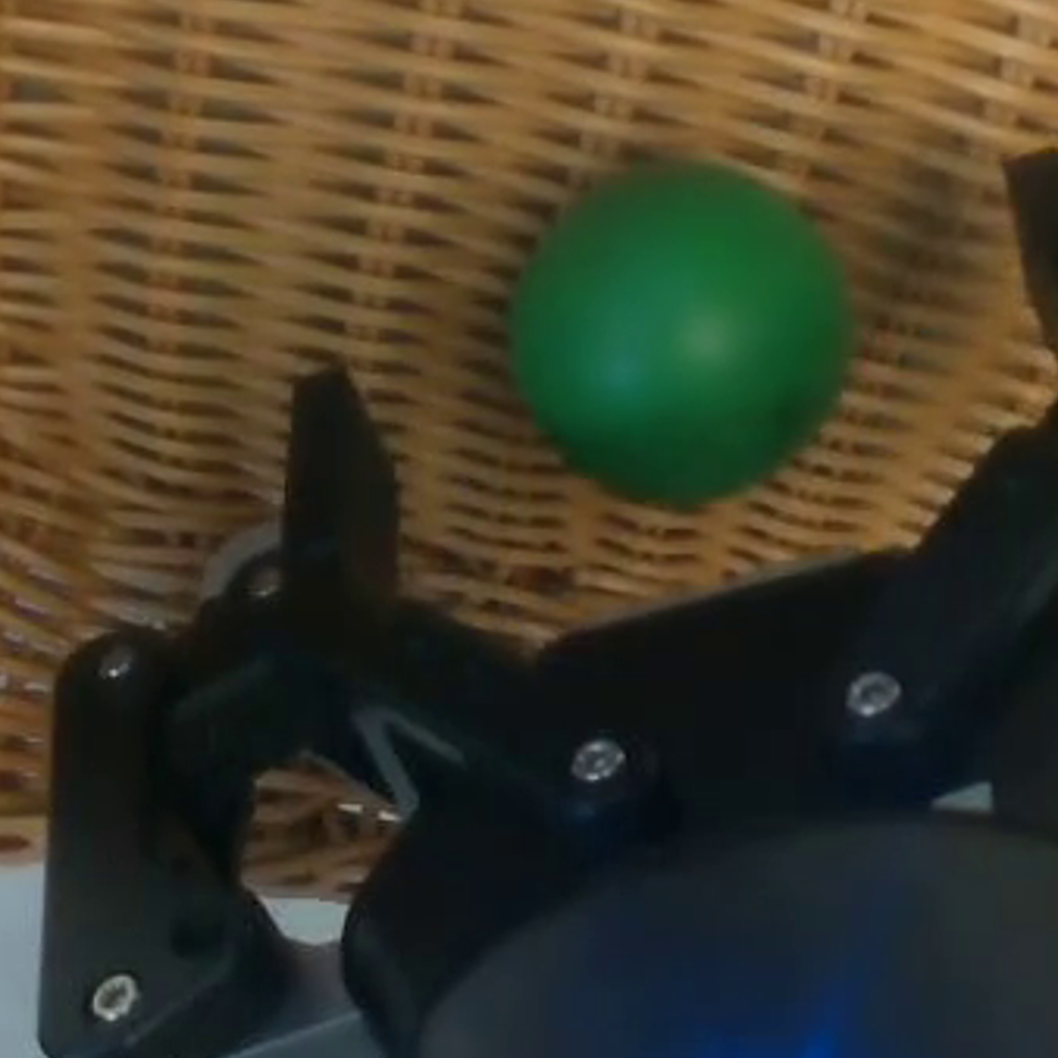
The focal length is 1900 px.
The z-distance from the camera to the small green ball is 23cm.
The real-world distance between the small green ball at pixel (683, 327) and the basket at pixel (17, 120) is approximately 9cm.
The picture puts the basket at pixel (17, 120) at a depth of 25cm.
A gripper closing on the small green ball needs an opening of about 4cm.
